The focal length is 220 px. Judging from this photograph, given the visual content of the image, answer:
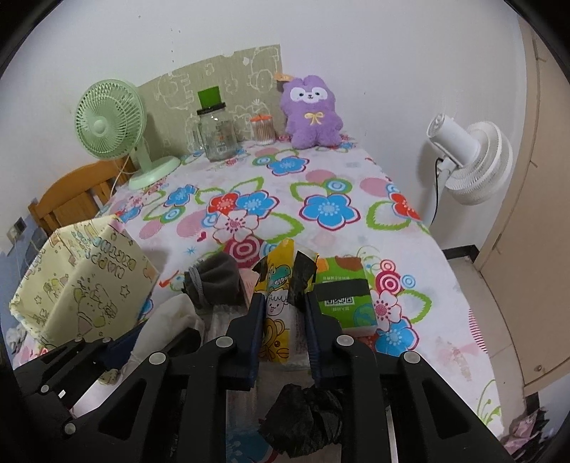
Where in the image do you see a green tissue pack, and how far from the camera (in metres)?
[344, 296], 0.165 metres

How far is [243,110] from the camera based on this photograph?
53.7cm

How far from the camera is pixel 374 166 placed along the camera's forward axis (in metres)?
0.378

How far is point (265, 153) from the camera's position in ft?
1.580

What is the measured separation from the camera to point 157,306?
210 mm

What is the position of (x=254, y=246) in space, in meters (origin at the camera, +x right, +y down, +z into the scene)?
(-0.034, 0.003, 0.257)

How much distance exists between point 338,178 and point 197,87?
491 millimetres

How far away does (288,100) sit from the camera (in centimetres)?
44.9

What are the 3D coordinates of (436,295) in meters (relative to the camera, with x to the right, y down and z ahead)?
(0.150, 0.050, 0.173)

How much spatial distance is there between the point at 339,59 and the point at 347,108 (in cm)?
15.4

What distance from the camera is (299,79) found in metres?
0.458

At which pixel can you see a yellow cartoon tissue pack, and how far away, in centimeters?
[276,296], 10.9 centimeters

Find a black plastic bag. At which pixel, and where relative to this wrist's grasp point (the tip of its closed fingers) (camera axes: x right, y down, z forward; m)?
[303, 417], offset (0.010, 0.058, -0.037)

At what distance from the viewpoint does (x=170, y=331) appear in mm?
113

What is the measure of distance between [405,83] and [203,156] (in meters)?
0.647

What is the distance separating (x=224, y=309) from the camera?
0.175m

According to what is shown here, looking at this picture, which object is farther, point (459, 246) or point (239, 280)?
point (459, 246)

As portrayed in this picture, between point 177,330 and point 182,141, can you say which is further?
point 182,141

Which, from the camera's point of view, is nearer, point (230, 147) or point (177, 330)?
point (177, 330)

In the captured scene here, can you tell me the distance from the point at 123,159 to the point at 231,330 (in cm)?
78.1
